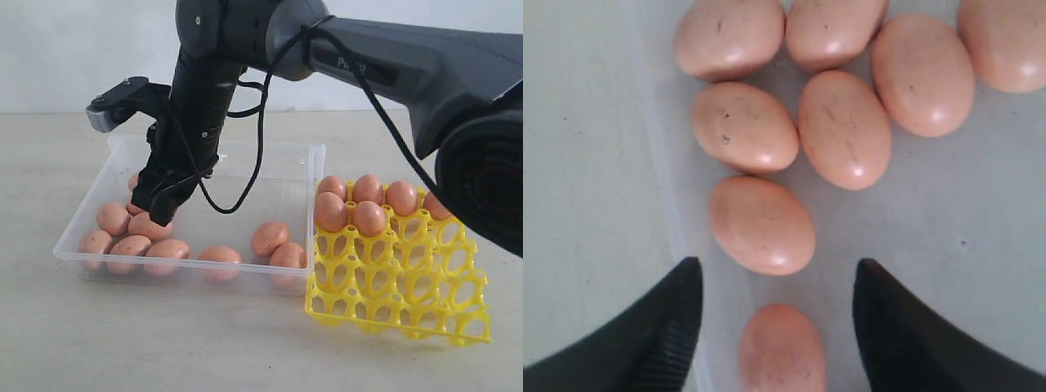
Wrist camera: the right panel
[request] What do the fingertips have to move, sideways, up/down and forward/back, to reach the brown egg near (x=780, y=347)? [centimeters]
[reply] left 0.0 centimetres, down 6.1 centimetres, forward 4.2 centimetres
